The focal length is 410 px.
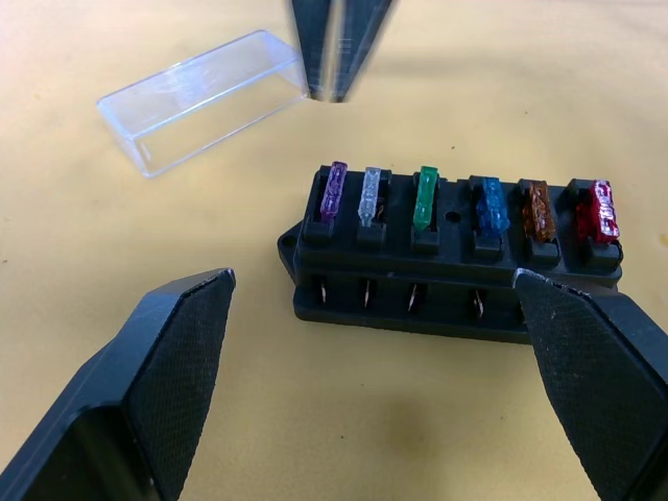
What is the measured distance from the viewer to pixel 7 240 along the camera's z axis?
0.530 feet

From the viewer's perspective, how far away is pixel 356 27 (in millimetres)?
86

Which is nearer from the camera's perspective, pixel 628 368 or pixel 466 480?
pixel 628 368

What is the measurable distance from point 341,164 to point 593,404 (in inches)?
3.64

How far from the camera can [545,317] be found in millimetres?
88

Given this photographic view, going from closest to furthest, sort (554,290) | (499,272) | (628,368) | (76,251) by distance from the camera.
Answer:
(628,368) → (554,290) → (499,272) → (76,251)

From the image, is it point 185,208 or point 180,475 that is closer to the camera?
point 180,475

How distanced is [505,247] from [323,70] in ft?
0.231

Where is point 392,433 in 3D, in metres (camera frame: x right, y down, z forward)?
(0.016, 0.051, 0.112)

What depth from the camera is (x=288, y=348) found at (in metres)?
0.130

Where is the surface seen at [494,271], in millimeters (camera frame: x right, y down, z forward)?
(44, 7, 115)

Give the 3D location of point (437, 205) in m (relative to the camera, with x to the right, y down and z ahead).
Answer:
(0.031, -0.013, 0.127)

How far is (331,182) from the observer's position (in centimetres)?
12.8

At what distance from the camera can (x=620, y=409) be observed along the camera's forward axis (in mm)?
64

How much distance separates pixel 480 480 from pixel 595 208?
8.0 cm

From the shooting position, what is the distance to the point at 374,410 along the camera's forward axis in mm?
117

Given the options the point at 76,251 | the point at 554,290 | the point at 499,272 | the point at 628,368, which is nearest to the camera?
the point at 628,368

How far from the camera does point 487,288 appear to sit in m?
0.119

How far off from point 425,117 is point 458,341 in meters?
0.112

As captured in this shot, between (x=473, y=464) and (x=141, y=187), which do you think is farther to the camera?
(x=141, y=187)

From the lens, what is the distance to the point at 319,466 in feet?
0.354

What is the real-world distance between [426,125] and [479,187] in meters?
0.077
